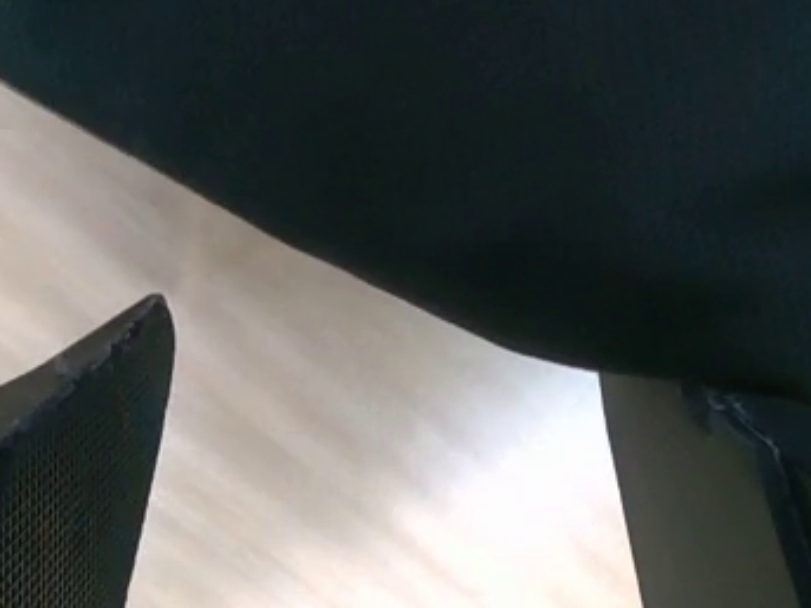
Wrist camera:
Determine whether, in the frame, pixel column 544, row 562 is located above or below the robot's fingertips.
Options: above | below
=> below
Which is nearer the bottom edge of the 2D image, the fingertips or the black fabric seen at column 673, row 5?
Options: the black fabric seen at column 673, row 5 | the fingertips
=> the fingertips
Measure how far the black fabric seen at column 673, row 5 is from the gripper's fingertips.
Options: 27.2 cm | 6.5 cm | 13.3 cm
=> 6.5 cm
